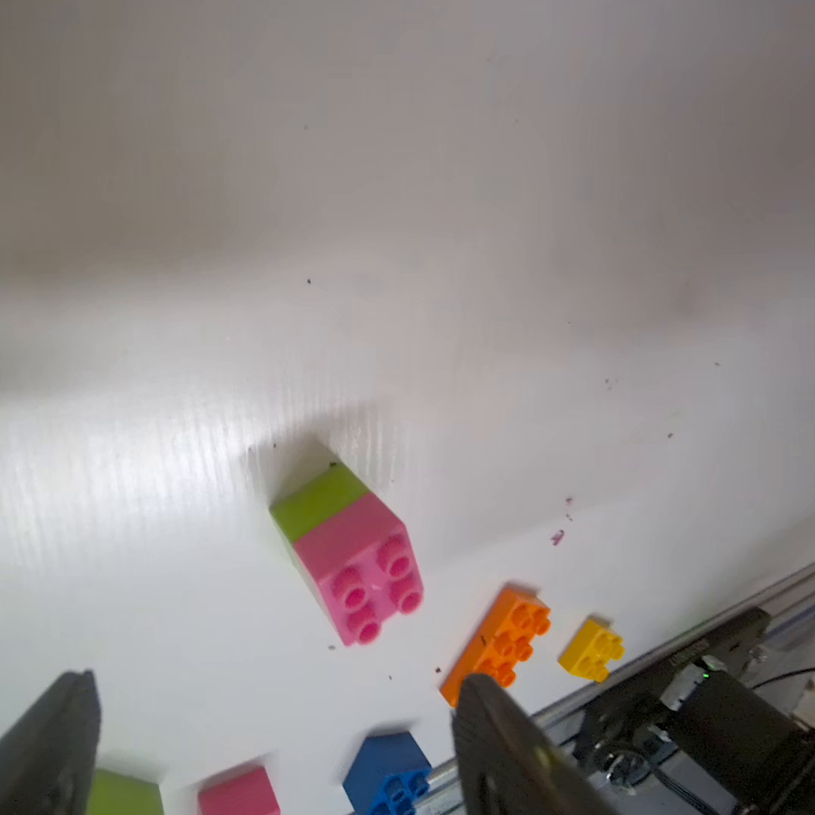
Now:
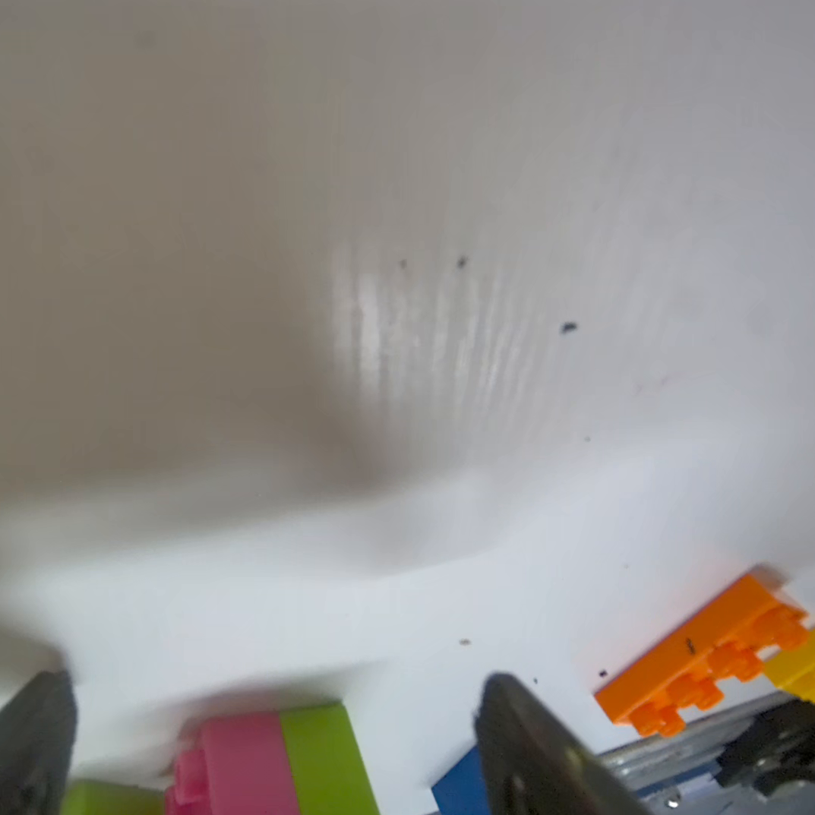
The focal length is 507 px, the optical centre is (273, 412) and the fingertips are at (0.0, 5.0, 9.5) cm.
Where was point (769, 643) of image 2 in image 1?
[534, 634]
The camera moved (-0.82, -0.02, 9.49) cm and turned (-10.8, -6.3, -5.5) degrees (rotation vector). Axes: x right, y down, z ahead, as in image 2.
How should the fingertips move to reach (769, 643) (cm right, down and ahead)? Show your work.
Same point in image 1: (534, 634)
Lens distortion: small
Corrected for the turn = (534, 634) rotated by (10.8, 6.3, 5.5) degrees = (570, 563)
Shift in x = 570 − 769 = -199 px
Pixels from centre = 570 − 273 = 297 px
Depth = (focal length × move right − pixels from centre × move ahead) / shift = (507 × (-0.82) − 297 × 9.49) / (-199) = (-415.74 − 2818.53) / (-199) = -3234.27 / (-199) = 16.3 cm
Right of the camera ≈ 16.0 cm
Down from the camera ≈ 7.0 cm
From the fingertips = (right, down, depth) − fingertips = (16.0, 7.0, 16.3) − (0.0, 5.0, 9.5) = (16.0, 2.0, 6.8) cm
Between the fingers? no
